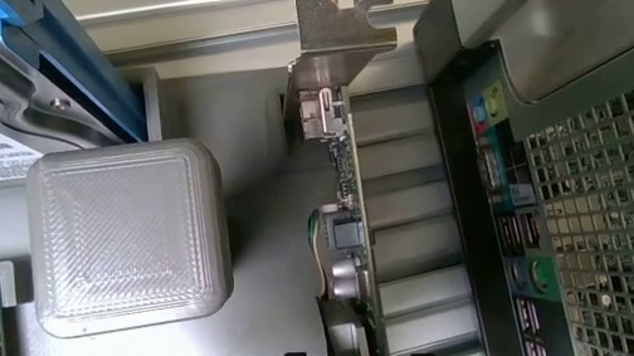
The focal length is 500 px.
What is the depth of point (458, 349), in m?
0.221
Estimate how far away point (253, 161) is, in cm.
22.0
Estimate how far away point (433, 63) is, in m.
0.214
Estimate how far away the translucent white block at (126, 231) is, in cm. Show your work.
True span ≈ 2.9 cm
Edge pixels: (116, 146), (138, 327)
Span in the image = √((138 - 116)² + (327 - 146)²) = 182 px
Distance = focal length × true span / span in the image = 500 × 2.9 / 182 = 8.0 cm
